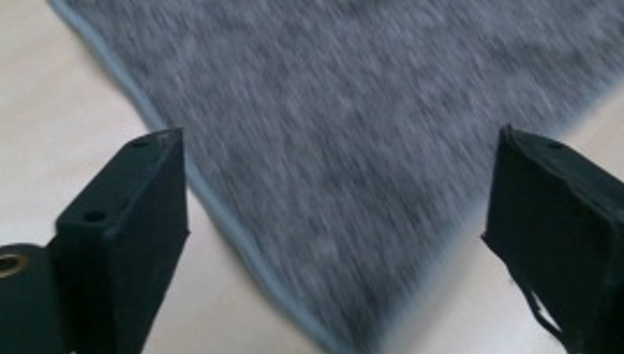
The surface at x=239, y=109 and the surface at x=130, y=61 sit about 5.2 cm from each other.
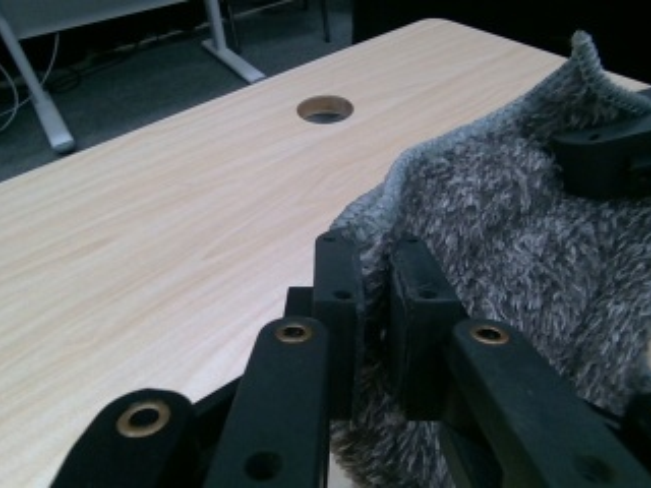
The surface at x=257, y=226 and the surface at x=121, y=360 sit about 11.2 cm from each other.
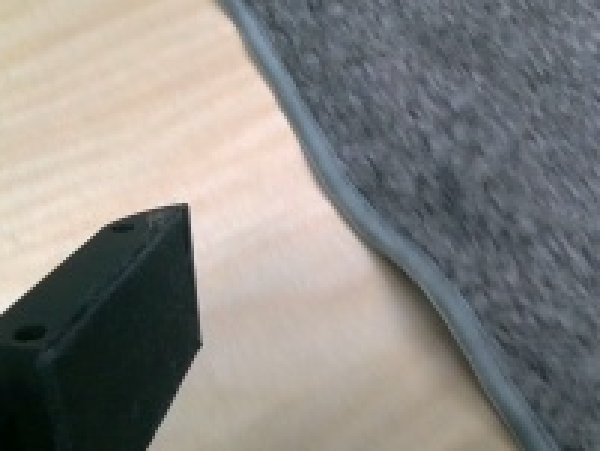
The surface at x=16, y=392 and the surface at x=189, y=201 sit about 8.8 cm from each other.
